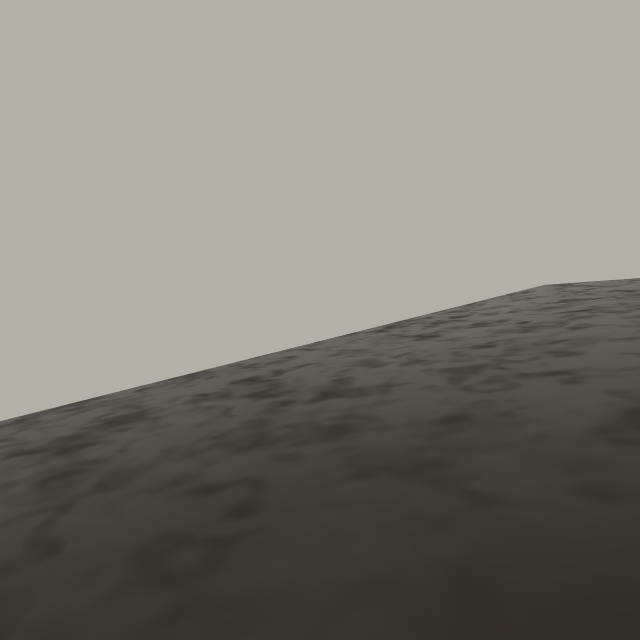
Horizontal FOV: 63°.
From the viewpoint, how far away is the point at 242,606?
141 millimetres

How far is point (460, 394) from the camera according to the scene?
319 mm

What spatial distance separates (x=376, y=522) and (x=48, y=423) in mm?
322

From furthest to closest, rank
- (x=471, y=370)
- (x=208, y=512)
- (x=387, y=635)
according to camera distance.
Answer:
(x=471, y=370), (x=208, y=512), (x=387, y=635)

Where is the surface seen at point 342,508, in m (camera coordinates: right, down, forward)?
(0.008, 0.069, 0.190)

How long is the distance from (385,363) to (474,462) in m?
0.237

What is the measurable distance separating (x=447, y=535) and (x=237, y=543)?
0.228ft

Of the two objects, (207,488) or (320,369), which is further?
(320,369)

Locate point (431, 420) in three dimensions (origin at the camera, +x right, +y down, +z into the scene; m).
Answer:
(0.059, 0.054, 0.276)

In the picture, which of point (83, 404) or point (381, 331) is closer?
point (83, 404)

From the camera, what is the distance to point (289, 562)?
0.159m

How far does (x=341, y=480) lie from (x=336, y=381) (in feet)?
0.629

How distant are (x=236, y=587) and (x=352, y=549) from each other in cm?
3.7

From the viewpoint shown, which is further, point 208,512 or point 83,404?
point 83,404

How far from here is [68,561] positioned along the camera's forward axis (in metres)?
0.179

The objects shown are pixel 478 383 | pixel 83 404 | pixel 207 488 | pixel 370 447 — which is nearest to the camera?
pixel 207 488

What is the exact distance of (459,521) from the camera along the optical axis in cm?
16.9

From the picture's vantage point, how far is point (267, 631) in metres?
0.129

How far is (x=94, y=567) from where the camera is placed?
0.567ft

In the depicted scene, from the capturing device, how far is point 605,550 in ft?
0.468

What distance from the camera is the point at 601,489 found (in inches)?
6.96

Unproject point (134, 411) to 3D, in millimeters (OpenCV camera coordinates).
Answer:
(-144, 71, 401)

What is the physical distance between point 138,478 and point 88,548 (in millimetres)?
65
